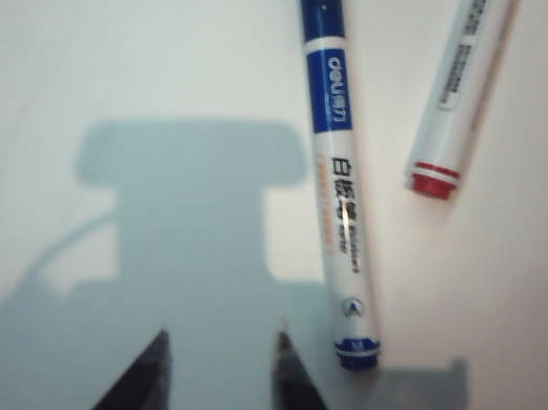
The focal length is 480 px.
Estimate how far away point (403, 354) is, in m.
0.169
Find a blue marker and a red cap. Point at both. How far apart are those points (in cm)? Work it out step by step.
Blue marker: pixel (340, 209), depth: about 16.2 cm
Red cap: pixel (431, 186), depth: about 16.3 cm
Difference in the image plane: about 3.2 cm
Depth difference = 16.3 - 16.2 = 0.1 cm
Distance = sqrt(difference in the image plane^2 + depth difference^2) = sqrt(3.2^2 + 0.1^2) = 3.2 cm
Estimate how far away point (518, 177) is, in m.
0.171
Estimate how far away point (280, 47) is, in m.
0.180
